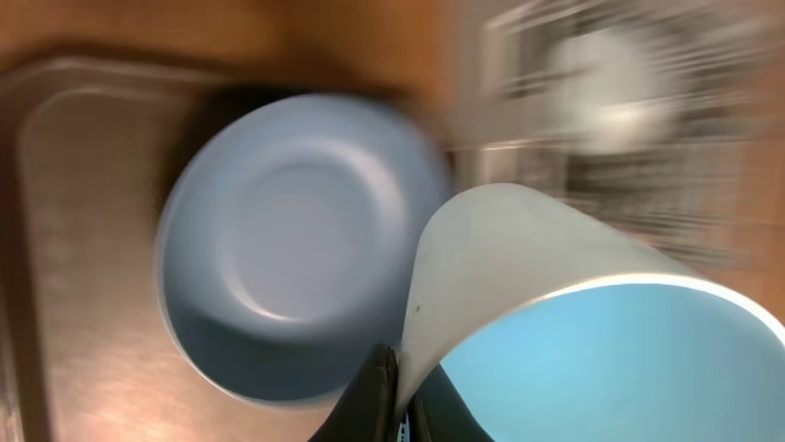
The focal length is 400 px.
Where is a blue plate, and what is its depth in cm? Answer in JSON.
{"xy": [312, 190], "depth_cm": 30.0}
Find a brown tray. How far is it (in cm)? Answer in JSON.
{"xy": [107, 122], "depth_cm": 22.2}
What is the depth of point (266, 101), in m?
0.27
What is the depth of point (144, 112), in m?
0.23
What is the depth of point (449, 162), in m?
0.36
